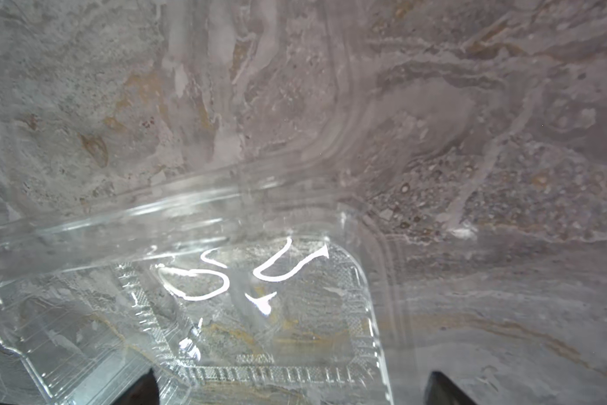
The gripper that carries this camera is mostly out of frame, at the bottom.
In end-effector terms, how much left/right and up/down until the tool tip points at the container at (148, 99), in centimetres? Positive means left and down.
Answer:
6, -7
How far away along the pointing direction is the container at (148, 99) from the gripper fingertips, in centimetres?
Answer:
8
